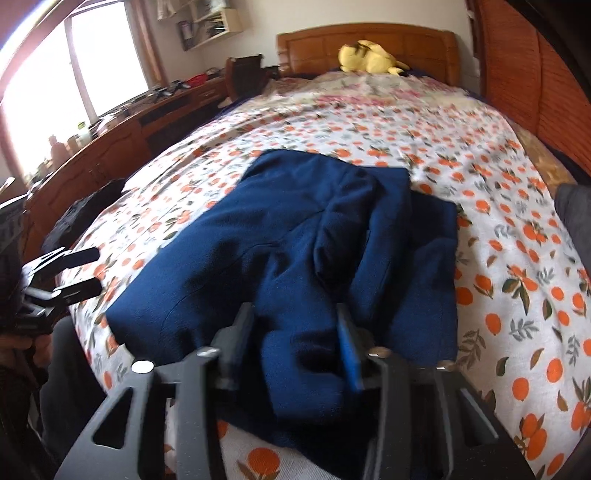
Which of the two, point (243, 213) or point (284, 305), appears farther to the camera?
point (243, 213)

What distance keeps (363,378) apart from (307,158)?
228mm

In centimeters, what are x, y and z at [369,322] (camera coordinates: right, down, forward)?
(4.2, 4.1, 12.1)

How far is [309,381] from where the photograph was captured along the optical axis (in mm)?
85

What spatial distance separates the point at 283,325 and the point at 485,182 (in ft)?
1.316

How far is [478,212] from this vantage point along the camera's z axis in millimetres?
238

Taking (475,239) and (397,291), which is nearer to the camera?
(397,291)

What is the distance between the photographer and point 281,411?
78 millimetres

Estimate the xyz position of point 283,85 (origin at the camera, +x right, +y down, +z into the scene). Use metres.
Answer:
(-0.081, -1.104, 1.223)

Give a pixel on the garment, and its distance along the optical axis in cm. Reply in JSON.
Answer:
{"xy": [296, 251], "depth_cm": 14.8}

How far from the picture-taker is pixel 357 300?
13.0 centimetres

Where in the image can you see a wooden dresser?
(111,148)

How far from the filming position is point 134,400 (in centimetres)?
4.5

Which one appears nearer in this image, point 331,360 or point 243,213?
point 331,360

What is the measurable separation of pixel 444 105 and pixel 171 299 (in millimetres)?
996

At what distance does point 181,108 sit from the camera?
3.801 feet

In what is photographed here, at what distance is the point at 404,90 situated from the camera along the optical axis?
2.894 ft

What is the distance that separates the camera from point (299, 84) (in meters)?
1.202

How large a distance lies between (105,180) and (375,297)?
127.3 centimetres
